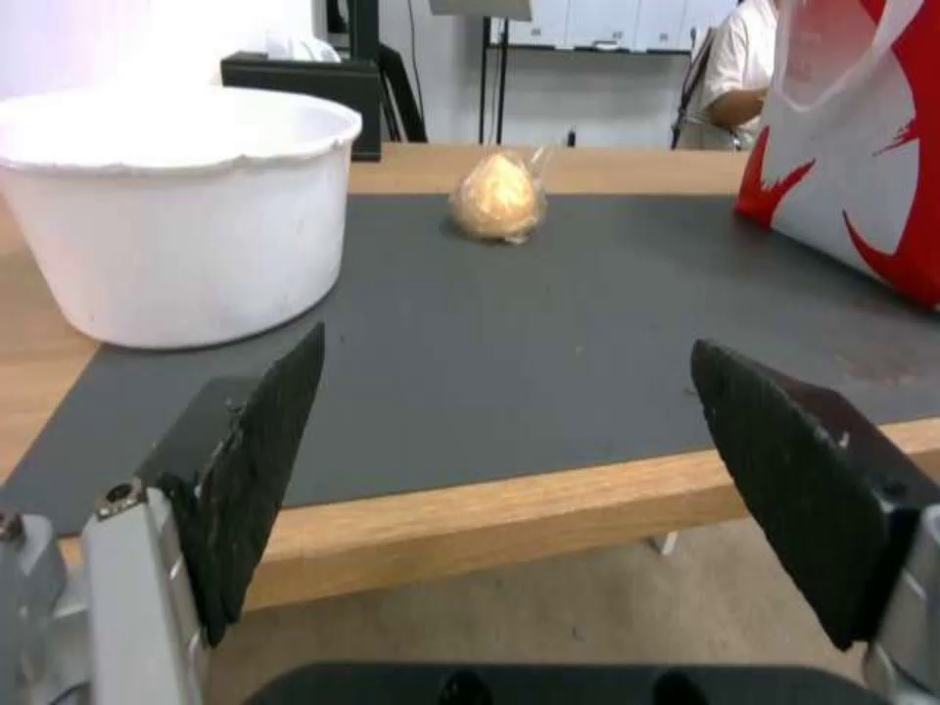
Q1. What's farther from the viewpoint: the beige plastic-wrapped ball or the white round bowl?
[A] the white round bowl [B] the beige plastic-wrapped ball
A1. [B]

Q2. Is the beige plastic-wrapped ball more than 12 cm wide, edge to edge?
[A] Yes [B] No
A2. [B]

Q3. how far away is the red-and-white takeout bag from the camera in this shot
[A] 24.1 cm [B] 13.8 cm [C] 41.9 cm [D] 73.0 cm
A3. [C]

